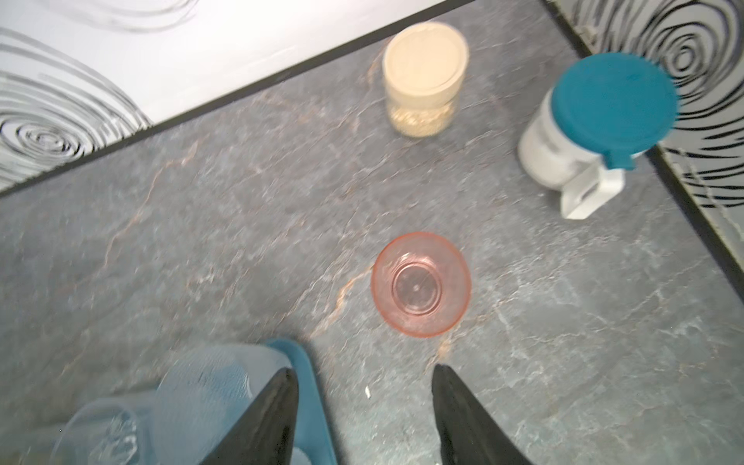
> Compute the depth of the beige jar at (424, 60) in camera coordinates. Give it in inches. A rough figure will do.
10 in
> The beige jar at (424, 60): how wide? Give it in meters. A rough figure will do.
0.08 m
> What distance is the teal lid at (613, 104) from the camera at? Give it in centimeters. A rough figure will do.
20 cm
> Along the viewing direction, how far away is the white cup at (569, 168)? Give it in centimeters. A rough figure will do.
23 cm
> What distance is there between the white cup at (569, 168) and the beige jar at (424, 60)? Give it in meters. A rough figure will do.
0.16 m
